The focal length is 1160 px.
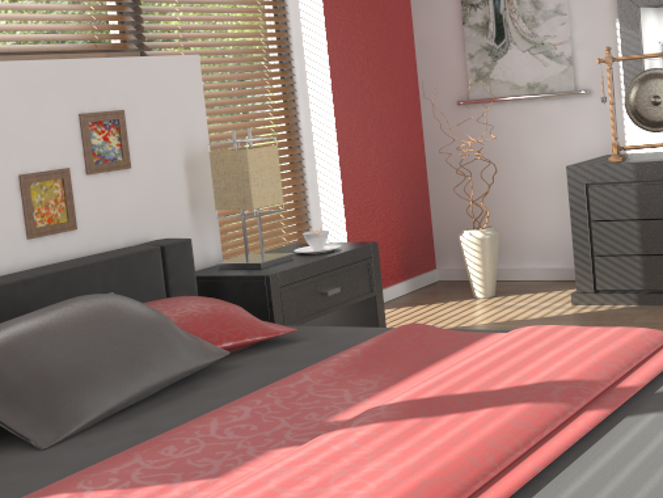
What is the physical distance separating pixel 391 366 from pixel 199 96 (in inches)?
72.9

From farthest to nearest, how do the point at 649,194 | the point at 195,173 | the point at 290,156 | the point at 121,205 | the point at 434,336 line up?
1. the point at 290,156
2. the point at 649,194
3. the point at 195,173
4. the point at 121,205
5. the point at 434,336

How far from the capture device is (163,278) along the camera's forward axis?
390 centimetres

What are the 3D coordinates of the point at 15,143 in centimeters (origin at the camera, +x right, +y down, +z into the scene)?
(-96, -32, 364)

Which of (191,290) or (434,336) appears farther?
(191,290)

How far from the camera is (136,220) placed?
407 cm

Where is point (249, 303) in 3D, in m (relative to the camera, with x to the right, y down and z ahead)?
(-0.28, 0.18, 4.02)

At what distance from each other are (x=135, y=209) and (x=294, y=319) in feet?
2.17

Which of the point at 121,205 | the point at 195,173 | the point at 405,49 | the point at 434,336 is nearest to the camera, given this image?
the point at 434,336

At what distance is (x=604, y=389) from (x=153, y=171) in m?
2.17

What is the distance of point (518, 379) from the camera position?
2.48 metres

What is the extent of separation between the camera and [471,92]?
5.71m

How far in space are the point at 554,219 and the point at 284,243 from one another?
4.36ft

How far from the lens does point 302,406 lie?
8.37 ft

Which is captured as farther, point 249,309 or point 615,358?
point 249,309

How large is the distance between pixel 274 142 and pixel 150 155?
123 centimetres

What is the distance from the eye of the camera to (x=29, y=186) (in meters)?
3.67

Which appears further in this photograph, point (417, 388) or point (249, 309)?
point (249, 309)

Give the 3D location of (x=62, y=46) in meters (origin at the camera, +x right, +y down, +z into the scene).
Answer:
(-0.95, -0.72, 4.17)

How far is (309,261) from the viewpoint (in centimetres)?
418

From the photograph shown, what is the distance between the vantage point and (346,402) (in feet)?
8.35

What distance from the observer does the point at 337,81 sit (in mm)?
5281

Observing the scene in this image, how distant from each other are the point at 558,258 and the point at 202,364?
116 inches
